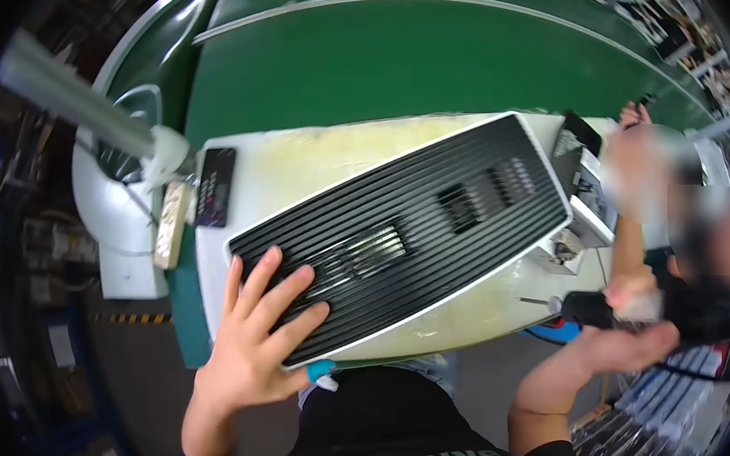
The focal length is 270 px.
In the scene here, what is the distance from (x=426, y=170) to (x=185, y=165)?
18.70 inches

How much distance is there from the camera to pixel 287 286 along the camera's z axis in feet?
0.680

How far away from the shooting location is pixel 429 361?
19.06 inches

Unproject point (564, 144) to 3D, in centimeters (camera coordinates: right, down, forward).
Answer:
(42.8, -18.0, 43.5)

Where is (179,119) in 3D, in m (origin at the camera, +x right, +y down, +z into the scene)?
(-0.443, -0.256, 0.481)

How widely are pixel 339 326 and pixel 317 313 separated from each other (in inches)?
1.20

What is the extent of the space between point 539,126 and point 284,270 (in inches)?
20.55

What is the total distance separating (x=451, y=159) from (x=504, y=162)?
0.198 ft

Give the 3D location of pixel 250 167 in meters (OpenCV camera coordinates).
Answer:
(-0.210, -0.110, 0.446)

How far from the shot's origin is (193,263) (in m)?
0.439

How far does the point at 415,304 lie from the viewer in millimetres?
227

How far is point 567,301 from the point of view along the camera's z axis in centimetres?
19.6

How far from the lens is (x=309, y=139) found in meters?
0.451

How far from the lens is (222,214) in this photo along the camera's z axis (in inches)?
17.33

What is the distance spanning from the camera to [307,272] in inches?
8.53

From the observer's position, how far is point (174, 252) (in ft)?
1.389
